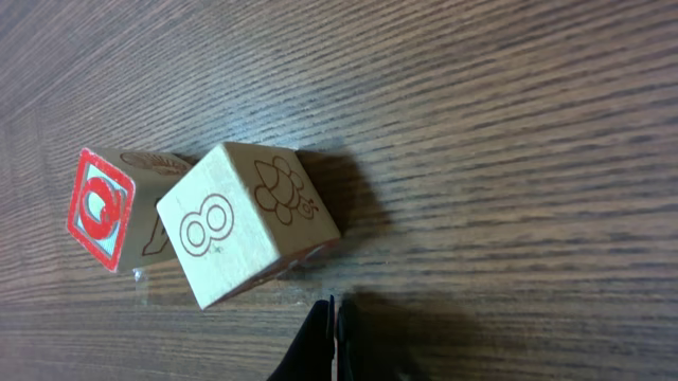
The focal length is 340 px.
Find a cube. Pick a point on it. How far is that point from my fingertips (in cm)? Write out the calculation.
Where the fingertips would meet: at (335, 315), depth ≈ 9.5 cm
Cube: at (246, 217), depth ≈ 7.5 cm
Ahead = object depth − fingertip depth = 7.5 − 9.5 = -2.0 cm
Right of the fingertips ≈ -1.9 cm
Down from the fingertips ≈ -2.9 cm
Distance = √(ahead² + right² + down²) = √((-2.0)² + (-1.9)² + (-2.9)²) = 4.0 cm
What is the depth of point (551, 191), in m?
0.07
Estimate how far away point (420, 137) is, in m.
0.09
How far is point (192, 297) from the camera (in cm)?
12.7
